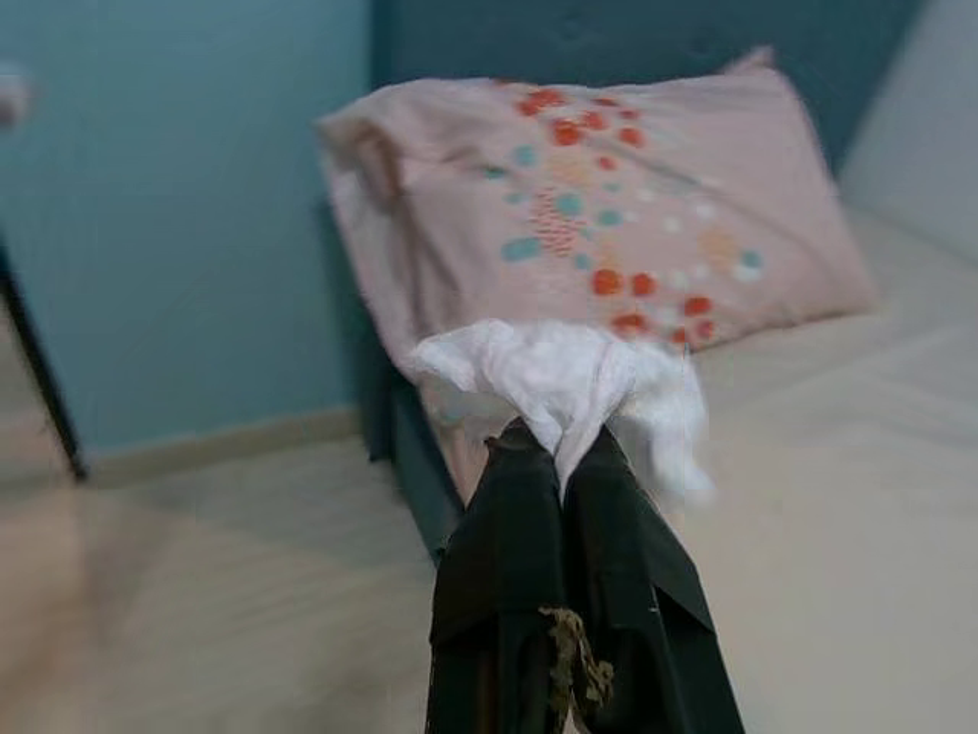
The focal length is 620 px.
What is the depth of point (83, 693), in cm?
79.8
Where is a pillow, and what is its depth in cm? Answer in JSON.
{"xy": [667, 210], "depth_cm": 66.7}
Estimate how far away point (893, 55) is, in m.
1.004
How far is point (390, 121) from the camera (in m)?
0.641
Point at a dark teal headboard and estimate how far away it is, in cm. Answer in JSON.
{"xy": [833, 45], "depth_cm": 93.4}
